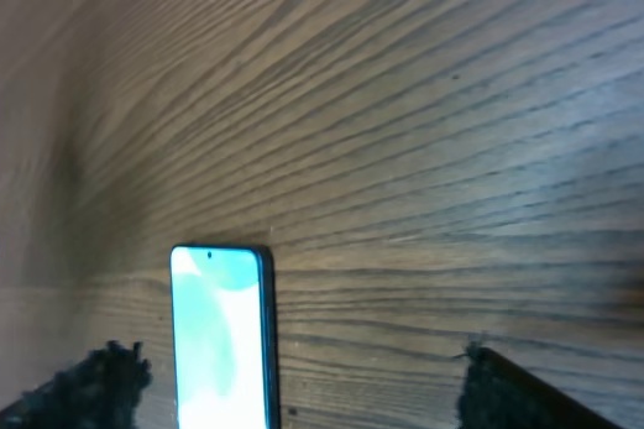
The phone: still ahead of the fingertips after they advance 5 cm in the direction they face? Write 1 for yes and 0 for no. 1
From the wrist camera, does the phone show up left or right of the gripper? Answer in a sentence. The phone lies to the gripper's left.
